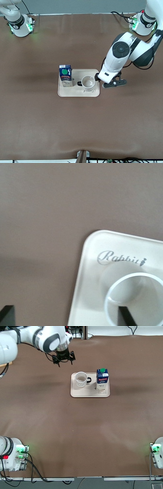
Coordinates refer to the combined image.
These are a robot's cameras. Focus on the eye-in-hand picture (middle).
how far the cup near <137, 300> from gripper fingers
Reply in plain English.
The distance separating the cup near <137, 300> from the fingertips is 215 millimeters.
